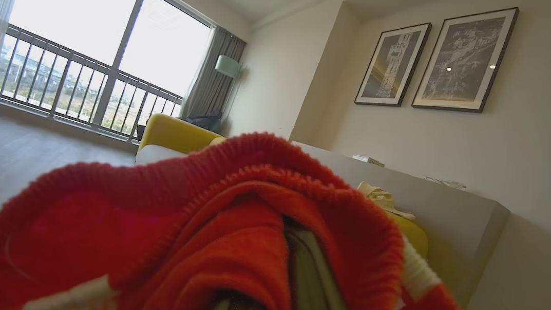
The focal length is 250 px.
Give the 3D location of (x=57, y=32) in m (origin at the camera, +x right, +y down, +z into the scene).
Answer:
(-2.281, -1.282, 2.560)

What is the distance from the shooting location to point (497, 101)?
3.947ft

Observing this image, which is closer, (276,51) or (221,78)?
(276,51)

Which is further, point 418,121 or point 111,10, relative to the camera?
point 111,10

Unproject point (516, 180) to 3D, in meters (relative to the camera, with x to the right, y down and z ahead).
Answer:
(1.021, 0.110, 1.039)

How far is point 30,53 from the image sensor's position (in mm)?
2477

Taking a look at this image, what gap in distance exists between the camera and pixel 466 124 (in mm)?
1289

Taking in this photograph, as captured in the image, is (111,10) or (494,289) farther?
(111,10)

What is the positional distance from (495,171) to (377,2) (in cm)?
143.9

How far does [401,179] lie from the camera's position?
115.4 cm

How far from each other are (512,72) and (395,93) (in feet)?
2.012

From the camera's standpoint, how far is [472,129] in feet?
4.129

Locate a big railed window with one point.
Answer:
(78, 57)

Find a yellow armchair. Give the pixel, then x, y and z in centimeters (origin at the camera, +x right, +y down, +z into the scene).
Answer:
(172,137), at (-96.1, -16.3, 237.6)

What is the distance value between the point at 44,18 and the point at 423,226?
370.8 cm

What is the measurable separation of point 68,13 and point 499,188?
3.868 m

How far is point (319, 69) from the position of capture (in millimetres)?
2033

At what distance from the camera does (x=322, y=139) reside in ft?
6.813

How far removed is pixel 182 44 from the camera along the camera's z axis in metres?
3.191
